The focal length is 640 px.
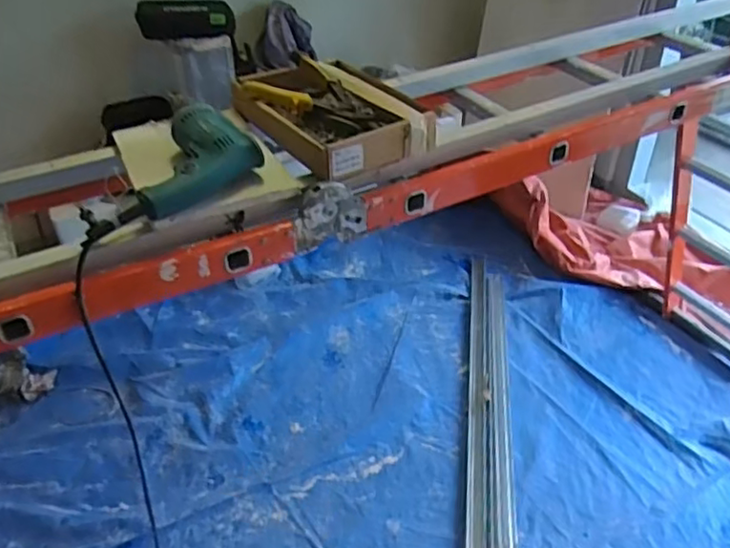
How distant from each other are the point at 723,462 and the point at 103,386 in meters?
2.055

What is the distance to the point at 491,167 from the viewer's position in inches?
38.83

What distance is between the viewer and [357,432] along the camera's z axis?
2.046 meters

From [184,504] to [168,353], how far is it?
0.662m

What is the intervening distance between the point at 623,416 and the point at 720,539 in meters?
0.459

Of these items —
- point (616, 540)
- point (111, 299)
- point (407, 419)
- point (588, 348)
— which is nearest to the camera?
point (111, 299)

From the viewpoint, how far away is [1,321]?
74.2 centimetres

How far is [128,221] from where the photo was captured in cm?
78.3

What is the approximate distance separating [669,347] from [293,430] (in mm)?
1385

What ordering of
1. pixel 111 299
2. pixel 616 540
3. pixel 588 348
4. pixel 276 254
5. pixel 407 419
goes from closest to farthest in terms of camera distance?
pixel 111 299, pixel 276 254, pixel 616 540, pixel 407 419, pixel 588 348

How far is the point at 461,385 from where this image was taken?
2188mm

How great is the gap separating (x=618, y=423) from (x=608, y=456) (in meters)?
0.162

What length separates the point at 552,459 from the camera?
1.921 m

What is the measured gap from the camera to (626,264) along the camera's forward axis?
268.7 centimetres

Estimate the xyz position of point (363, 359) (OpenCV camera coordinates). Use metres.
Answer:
(-0.007, 0.310, 2.304)

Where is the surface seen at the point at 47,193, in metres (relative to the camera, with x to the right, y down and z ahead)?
(-0.514, -0.130, 1.028)

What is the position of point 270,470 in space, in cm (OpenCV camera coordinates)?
(-28.9, 60.0, 194.4)

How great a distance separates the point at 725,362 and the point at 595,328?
0.438 m

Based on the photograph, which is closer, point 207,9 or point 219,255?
point 219,255

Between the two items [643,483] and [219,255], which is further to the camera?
[643,483]

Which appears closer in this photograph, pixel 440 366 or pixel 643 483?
pixel 643 483

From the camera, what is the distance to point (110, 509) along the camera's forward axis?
186.7 centimetres

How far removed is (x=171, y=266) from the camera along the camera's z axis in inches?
31.71
